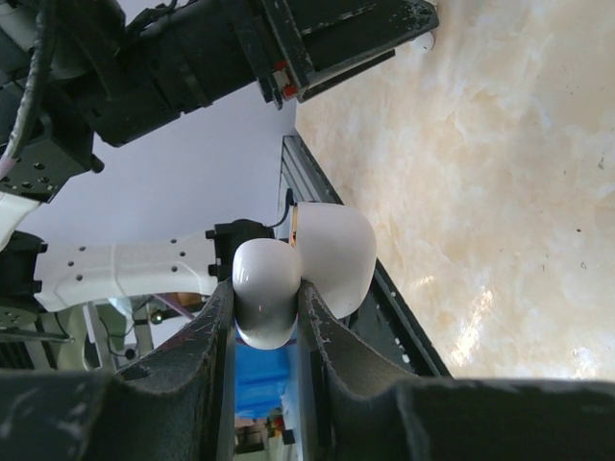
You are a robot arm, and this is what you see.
<question>In the actual world, the surface at <161, 169> is how far from the surface at <271, 321>?</question>
<answer>0.677m.</answer>
<question>Report the point-to-point distance between the surface at <285, 144> and the surface at <540, 130>.</question>
<answer>0.576m.</answer>
<question>Please report the distance between the lens and the surface at <334, 290>.</question>
<answer>0.148m.</answer>
<question>Compared with the surface at <271, 321>, is the surface at <450, 68> farther from the camera? Write 1 for yes and 0 for no.</question>
<answer>1</answer>
<question>closer to camera: the surface at <161, 169> or the surface at <540, 130>?</question>
<answer>The surface at <540, 130>.</answer>
<question>Depth-wise, the surface at <285, 144> or the surface at <96, 295>: which comes first?</question>
<answer>The surface at <96, 295>.</answer>
